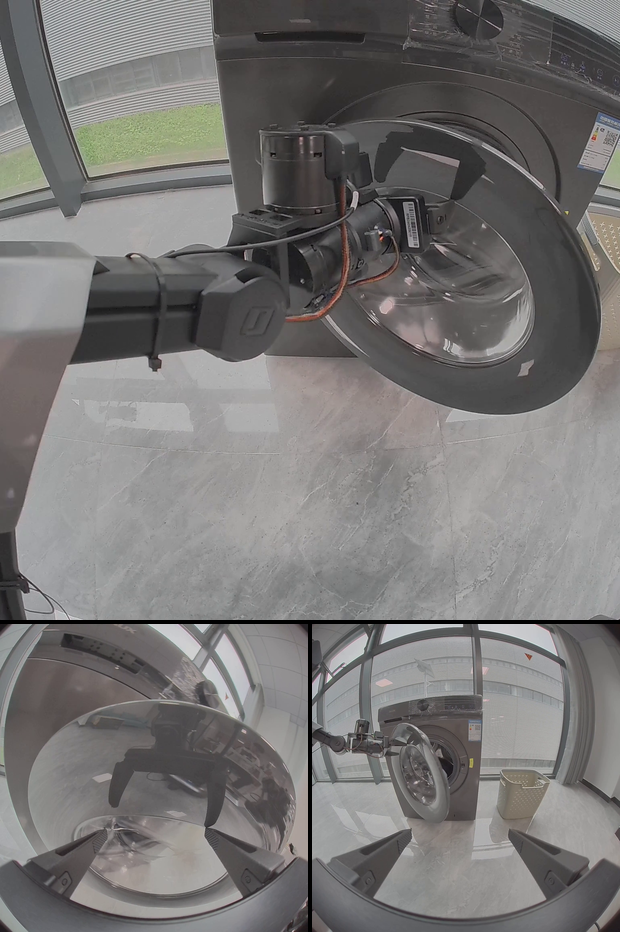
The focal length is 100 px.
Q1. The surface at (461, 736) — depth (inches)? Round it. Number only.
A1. 20

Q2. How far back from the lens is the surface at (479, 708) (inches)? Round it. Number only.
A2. 18

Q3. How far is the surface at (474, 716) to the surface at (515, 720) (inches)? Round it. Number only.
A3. 38

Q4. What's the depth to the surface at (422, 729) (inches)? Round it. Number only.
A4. 19

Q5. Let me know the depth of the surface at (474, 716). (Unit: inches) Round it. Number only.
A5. 18

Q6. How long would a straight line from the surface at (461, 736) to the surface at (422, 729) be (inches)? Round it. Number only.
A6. 8

